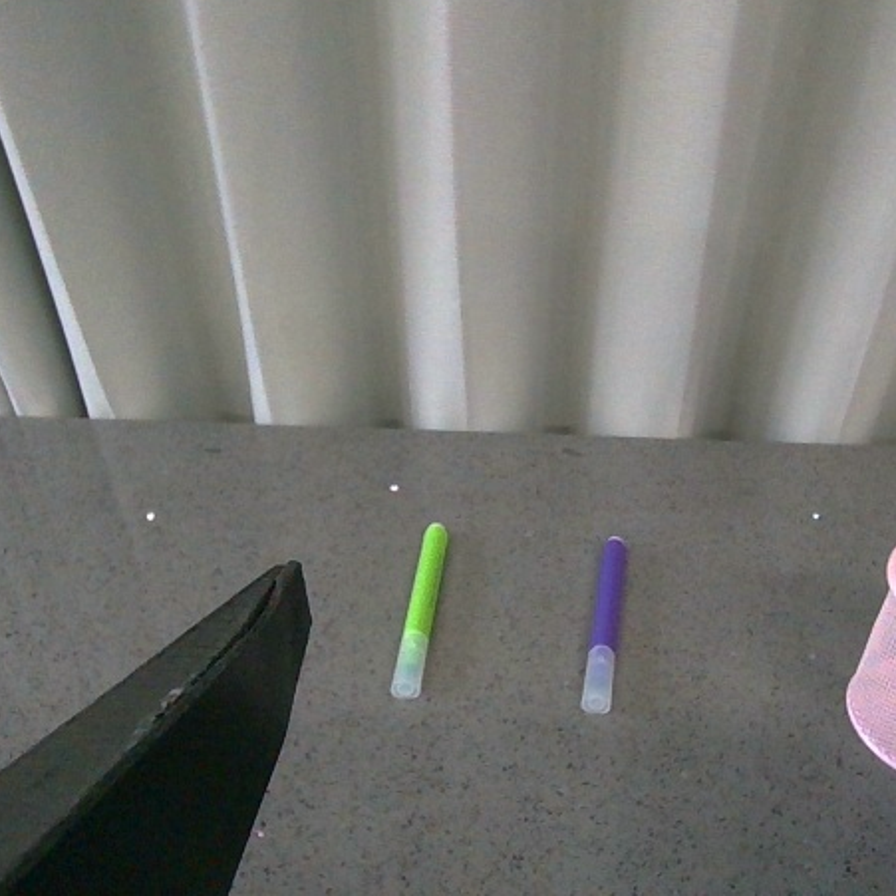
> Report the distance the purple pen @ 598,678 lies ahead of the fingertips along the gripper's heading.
0.232 meters
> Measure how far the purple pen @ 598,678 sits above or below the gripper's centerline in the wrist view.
down by 0.267 meters
